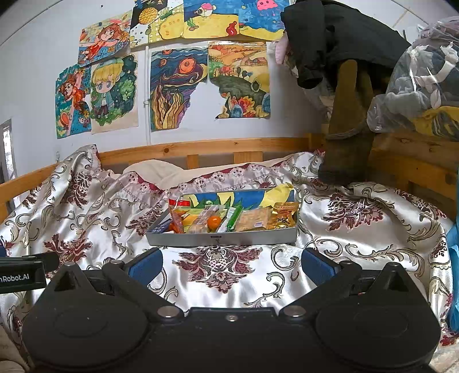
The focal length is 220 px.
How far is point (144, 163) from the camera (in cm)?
80.9
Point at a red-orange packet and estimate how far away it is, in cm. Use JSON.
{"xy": [176, 215], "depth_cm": 50.6}
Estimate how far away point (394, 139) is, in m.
0.44
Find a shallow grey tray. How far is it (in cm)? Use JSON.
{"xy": [221, 238], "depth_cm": 44.2}
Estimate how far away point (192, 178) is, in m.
0.79
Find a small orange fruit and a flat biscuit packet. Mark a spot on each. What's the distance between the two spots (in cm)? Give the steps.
Small orange fruit: pixel (214, 221), depth ~ 49.9 cm
Flat biscuit packet: pixel (255, 219), depth ~ 47.4 cm
Offset in the image plane ~ 9.3 cm
Depth offset = 49.9 - 47.4 = 2.5 cm
Total distance = sqrt(offset in the image plane**2 + depth offset**2) = sqrt(9.3**2 + 2.5**2) = 9.6 cm
